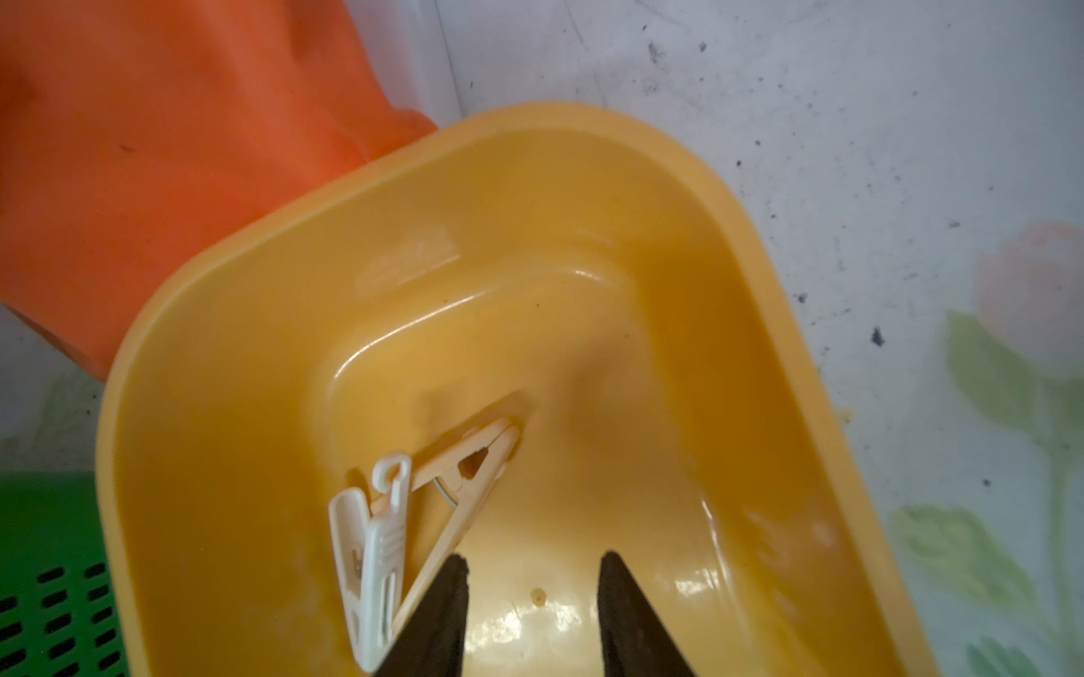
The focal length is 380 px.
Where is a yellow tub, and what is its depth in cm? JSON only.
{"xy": [235, 351], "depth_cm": 11.3}
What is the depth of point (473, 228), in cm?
11.2
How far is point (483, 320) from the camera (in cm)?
14.0
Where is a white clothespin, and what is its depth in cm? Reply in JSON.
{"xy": [375, 556], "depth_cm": 11.5}
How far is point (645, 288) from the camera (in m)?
0.13
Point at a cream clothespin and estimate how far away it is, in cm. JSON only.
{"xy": [454, 458], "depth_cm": 12.8}
